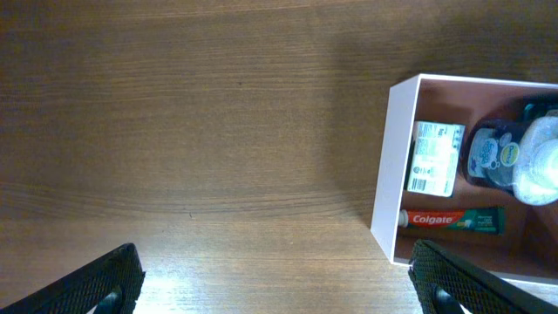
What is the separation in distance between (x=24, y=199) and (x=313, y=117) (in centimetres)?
45.1

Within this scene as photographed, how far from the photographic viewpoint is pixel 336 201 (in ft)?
1.244

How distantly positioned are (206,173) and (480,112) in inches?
14.31

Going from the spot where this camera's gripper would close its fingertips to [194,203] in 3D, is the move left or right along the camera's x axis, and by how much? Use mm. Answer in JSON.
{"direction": "left", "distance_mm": 120}

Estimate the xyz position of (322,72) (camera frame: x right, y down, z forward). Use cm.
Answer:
(5.4, -11.0, 36.5)

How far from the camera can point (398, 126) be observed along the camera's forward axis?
306 mm

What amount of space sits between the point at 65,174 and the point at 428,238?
1.703 ft

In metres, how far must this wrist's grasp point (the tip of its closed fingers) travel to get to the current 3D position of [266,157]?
0.290

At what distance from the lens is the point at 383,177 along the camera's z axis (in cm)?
34.6

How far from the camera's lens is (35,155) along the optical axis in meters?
0.417

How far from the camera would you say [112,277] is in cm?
7.9

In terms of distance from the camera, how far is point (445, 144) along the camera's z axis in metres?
0.330

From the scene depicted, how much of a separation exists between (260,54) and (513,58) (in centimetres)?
31.2

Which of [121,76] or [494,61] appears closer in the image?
[494,61]

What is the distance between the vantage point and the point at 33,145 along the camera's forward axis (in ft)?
1.365

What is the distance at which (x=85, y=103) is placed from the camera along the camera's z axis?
402 millimetres

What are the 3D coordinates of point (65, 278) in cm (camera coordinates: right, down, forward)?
(-5.3, 3.0, 6.9)

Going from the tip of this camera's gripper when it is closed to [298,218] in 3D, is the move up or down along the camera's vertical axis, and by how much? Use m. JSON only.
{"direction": "down", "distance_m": 0.049}

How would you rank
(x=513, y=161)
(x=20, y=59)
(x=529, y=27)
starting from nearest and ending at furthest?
(x=513, y=161), (x=529, y=27), (x=20, y=59)

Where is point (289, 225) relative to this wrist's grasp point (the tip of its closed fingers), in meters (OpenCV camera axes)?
(0.014, 0.059, 0.293)

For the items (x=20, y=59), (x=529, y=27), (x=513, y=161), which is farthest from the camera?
(x=20, y=59)

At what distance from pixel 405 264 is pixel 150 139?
1.166ft

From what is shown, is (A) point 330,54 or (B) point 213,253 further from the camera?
(B) point 213,253

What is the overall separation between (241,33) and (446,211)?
0.349m

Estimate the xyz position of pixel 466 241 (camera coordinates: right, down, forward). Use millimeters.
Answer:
(239, 108, 362)

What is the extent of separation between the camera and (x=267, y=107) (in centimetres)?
37.7

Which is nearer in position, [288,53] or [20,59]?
[288,53]
